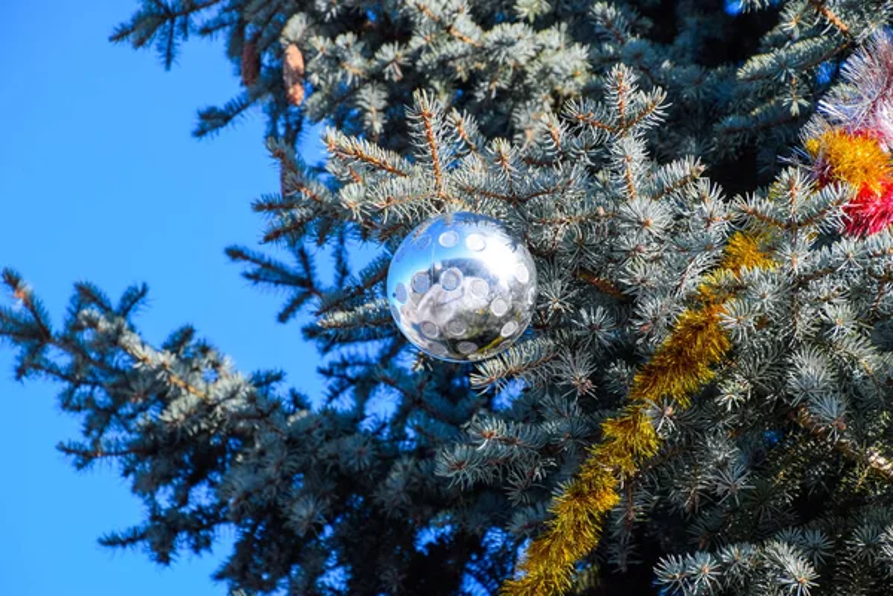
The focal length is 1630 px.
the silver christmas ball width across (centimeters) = 14
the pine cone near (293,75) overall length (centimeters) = 8
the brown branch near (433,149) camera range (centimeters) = 158
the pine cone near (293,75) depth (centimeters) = 214
